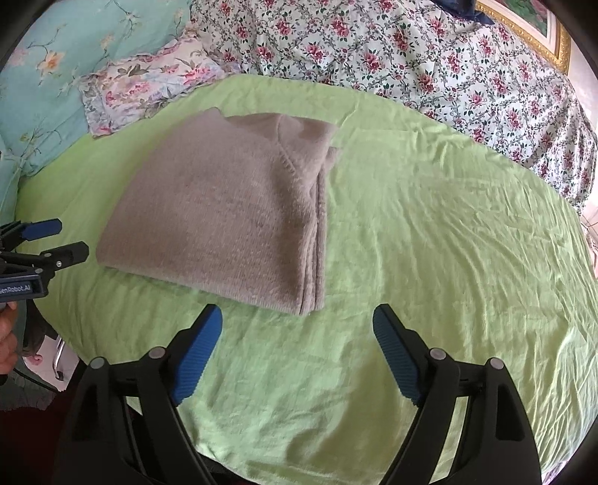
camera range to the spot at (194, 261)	0.172m
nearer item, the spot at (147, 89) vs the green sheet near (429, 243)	The green sheet near (429, 243)
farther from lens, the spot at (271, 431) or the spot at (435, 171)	The spot at (435, 171)
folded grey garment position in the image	(224, 216)
